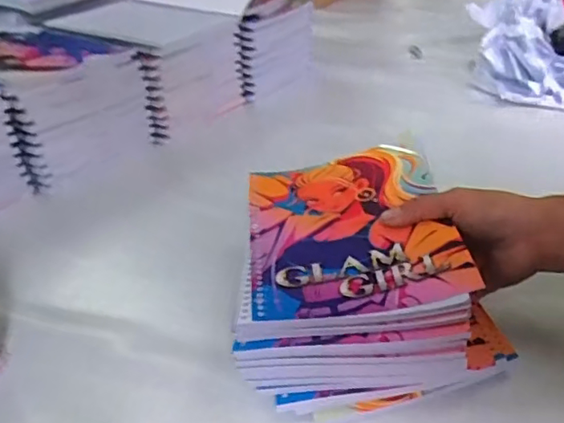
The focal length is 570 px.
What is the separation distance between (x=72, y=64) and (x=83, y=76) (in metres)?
0.018

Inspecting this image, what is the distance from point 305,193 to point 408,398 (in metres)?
0.190

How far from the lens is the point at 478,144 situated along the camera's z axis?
761 millimetres

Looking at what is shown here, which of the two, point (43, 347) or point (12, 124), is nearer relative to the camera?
point (43, 347)

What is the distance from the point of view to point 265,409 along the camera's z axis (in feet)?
1.192

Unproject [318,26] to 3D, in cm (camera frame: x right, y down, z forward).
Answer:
(7.8, -35.7, 119.3)

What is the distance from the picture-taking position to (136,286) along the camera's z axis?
513mm

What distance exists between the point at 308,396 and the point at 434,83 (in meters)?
0.655

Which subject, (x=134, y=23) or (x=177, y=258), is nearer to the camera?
(x=177, y=258)

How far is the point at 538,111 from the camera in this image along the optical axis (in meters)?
0.748

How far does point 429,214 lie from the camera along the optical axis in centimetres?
40.0

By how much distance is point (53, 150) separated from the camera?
0.650m

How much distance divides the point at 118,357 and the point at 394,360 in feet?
0.693

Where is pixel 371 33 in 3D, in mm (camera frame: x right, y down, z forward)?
(178, -340, 1157)

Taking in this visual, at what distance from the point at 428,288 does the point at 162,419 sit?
193 mm

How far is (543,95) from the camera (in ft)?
2.461

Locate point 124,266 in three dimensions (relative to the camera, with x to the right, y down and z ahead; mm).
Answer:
(-139, 53, 538)

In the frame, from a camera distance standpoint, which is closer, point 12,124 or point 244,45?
point 12,124

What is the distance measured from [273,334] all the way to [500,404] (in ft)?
0.521

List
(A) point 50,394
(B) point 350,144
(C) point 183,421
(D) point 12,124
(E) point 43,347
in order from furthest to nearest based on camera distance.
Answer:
(B) point 350,144
(D) point 12,124
(E) point 43,347
(A) point 50,394
(C) point 183,421

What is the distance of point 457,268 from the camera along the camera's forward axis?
1.173ft

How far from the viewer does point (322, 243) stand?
0.410m

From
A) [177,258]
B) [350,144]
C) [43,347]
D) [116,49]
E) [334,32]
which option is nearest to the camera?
[43,347]
